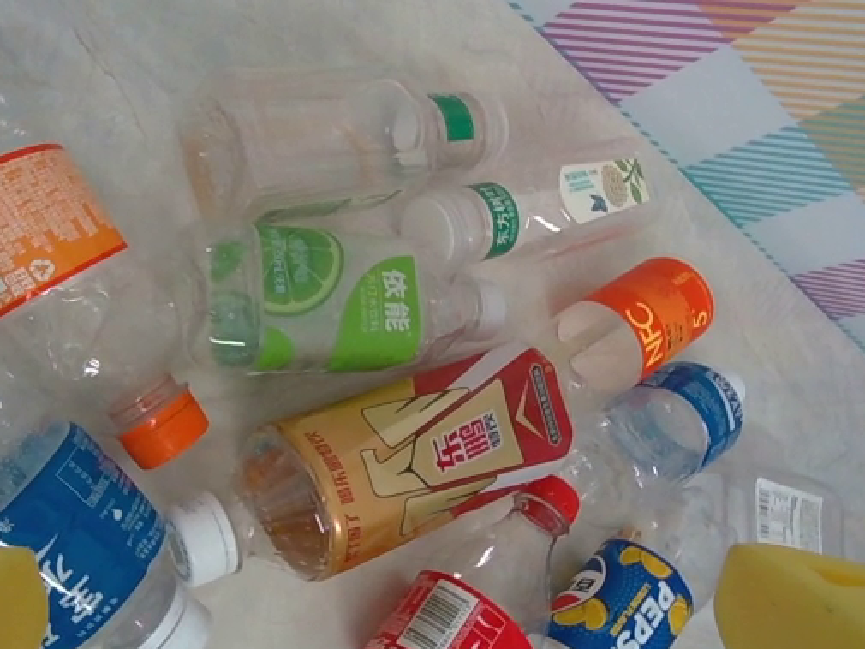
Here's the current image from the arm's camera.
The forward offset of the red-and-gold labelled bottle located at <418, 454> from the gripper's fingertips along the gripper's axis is 14.7 centimetres.
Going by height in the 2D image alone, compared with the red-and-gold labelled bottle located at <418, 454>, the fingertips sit lower.
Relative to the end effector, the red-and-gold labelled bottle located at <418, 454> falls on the right.
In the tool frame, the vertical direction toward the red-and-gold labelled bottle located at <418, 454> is down.
